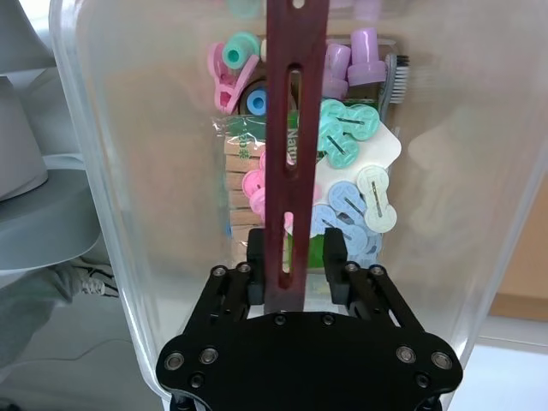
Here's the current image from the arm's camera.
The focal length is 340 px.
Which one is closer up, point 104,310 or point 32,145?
Point 32,145.

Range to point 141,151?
197 mm.

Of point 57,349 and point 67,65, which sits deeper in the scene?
Point 57,349.

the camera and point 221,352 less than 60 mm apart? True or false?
False.

